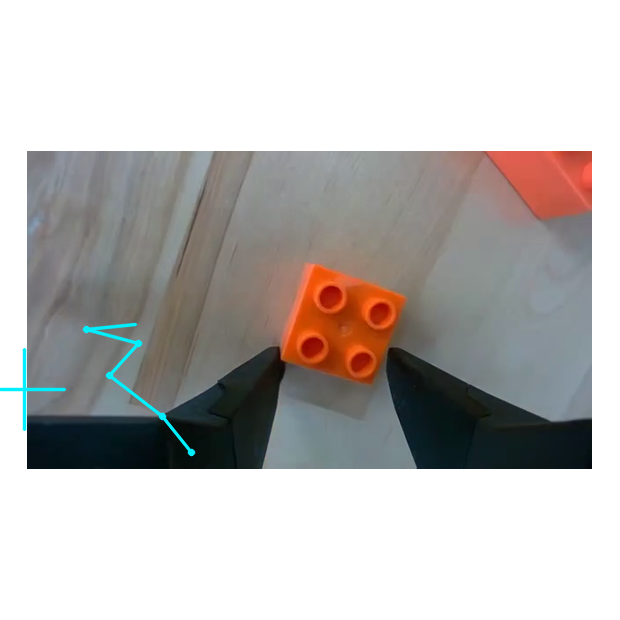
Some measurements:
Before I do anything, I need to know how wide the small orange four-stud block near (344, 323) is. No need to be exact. Around 0.03 meters
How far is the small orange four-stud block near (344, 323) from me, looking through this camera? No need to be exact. Around 0.09 meters
